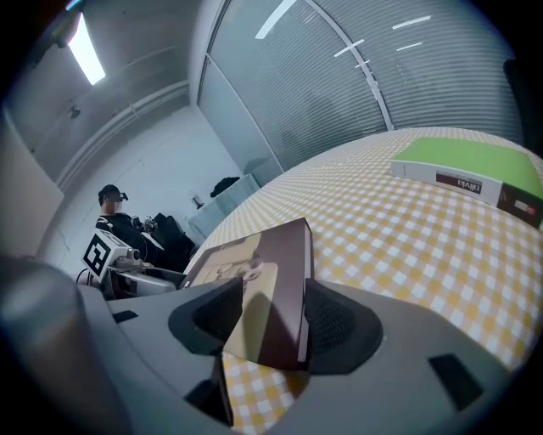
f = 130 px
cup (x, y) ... not in the image
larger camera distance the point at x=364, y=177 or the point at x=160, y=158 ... the point at x=160, y=158
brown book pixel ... x=271, y=290
